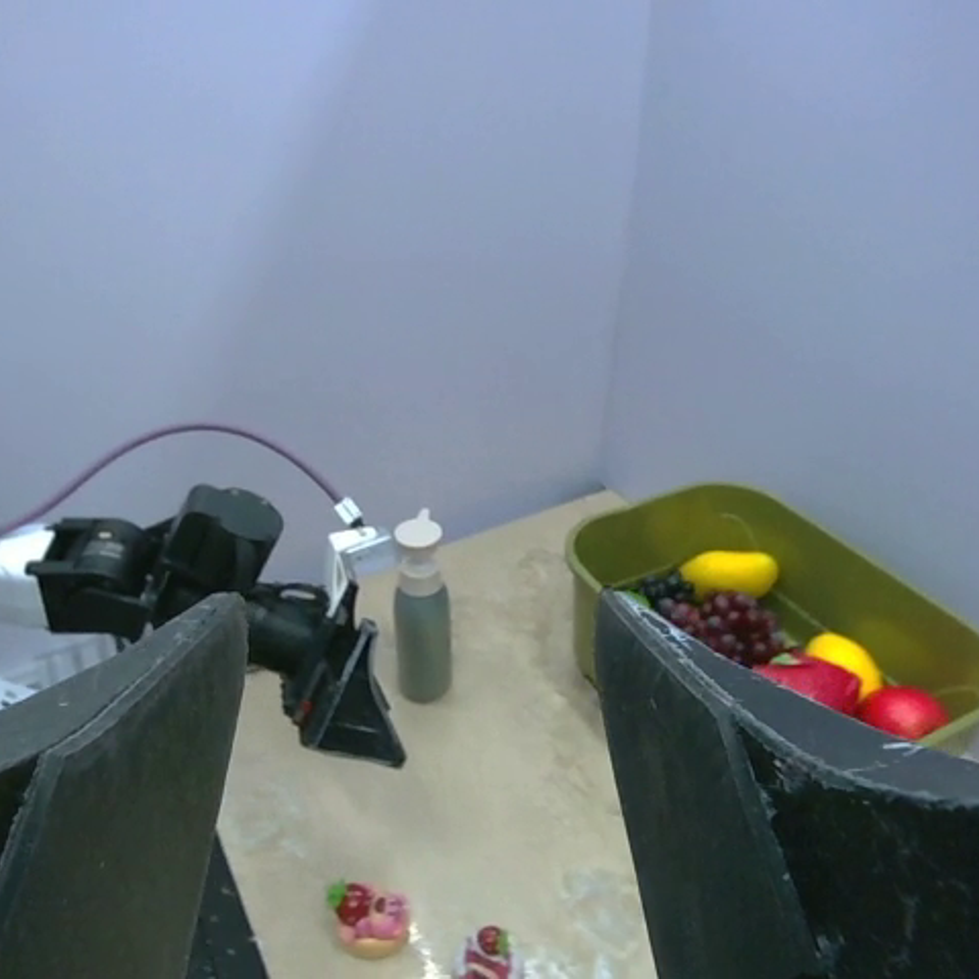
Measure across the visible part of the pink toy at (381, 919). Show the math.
Actual size: about 5.9 cm
Edge pixels: (337, 919), (408, 919)
Size in pixels = 408 - 337 = 71 px
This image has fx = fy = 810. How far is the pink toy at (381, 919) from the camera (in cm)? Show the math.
Distance = focal length * actual size / size in pixels = 810 * 5.9 / 71 = 67.3 cm
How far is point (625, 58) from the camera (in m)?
0.93
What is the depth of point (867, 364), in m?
0.80
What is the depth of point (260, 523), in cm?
56.1
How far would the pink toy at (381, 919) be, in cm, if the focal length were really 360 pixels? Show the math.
Distance = focal length * actual size / size in pixels = 360 * 5.9 / 71 = 29.9 cm
